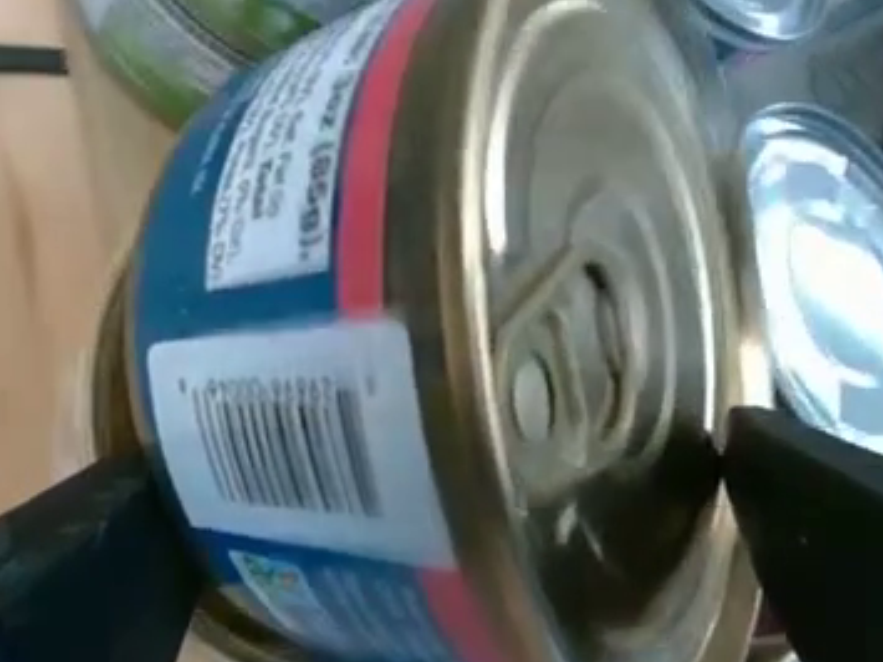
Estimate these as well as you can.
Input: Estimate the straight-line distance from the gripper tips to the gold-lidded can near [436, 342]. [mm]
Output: 47 mm in a straight line.
